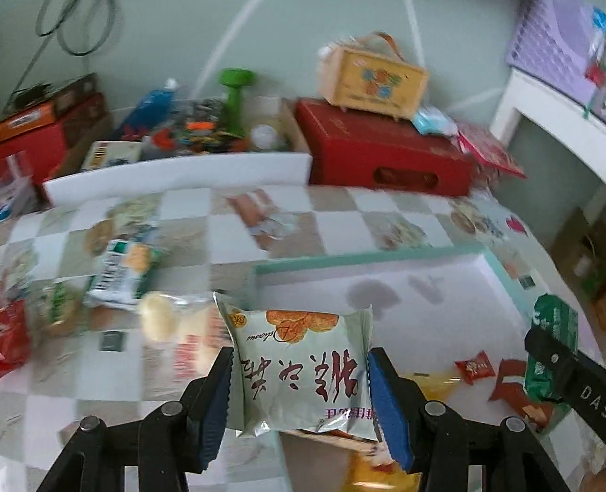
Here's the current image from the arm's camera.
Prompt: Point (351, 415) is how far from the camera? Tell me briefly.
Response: The z-distance from the camera to point (351, 415) is 0.10 m.

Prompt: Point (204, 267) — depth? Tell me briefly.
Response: Point (204, 267) is at a depth of 0.27 m.

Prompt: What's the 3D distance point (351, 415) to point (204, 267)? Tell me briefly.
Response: The actual distance between point (351, 415) and point (204, 267) is close to 0.21 m.

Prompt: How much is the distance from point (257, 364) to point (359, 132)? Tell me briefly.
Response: Point (257, 364) and point (359, 132) are 0.46 m apart.

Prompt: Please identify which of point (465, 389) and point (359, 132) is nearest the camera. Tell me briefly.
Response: Point (465, 389) and point (359, 132) differ in depth, and the closer of them is point (465, 389).

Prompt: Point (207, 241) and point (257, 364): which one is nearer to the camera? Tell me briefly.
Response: Point (207, 241) and point (257, 364) differ in depth, and the closer of them is point (257, 364).

